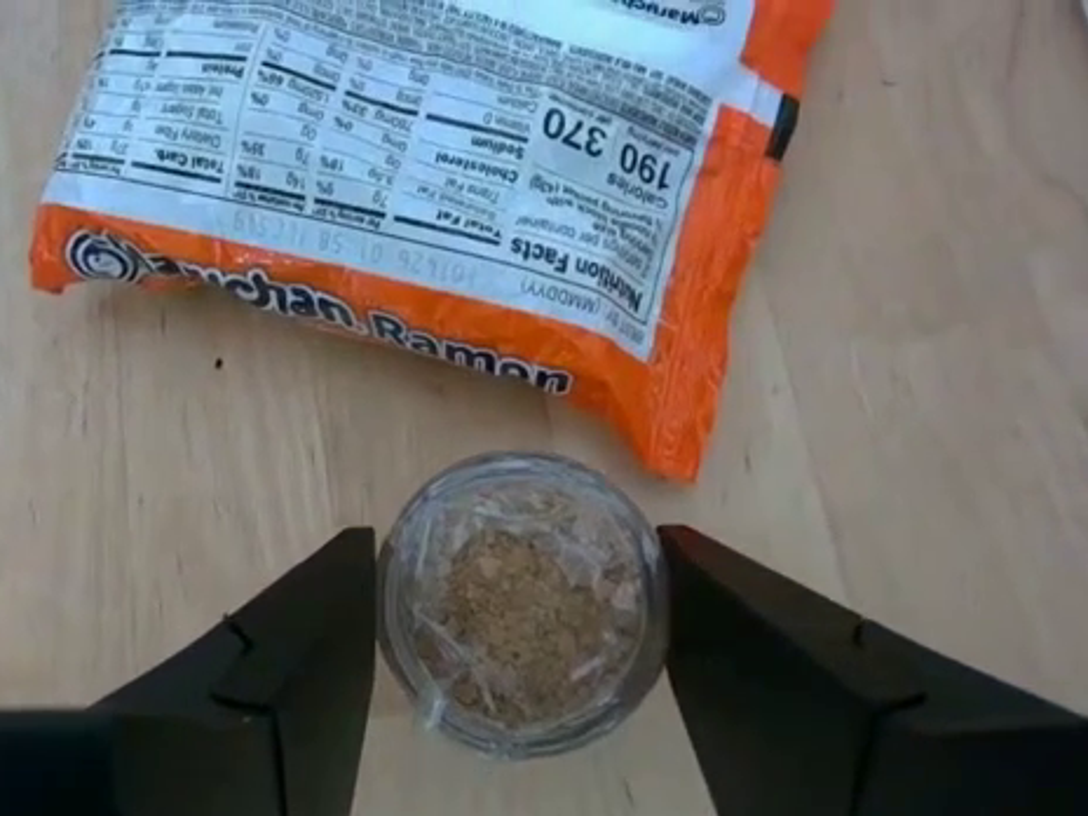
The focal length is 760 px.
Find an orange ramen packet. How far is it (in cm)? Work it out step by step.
Pixel: (437, 174)
Opposite edges: (98, 51), (755, 241)
Apparent size = sqrt((755 - 98)^2 + (241 - 51)^2) = 684 px
Actual size: about 13.0 cm
Distance = focal length * actual size / apparent size = 760 * 13.0 / 684 = 14.4 cm
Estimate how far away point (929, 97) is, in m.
0.15
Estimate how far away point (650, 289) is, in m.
0.14
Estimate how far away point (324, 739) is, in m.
0.07
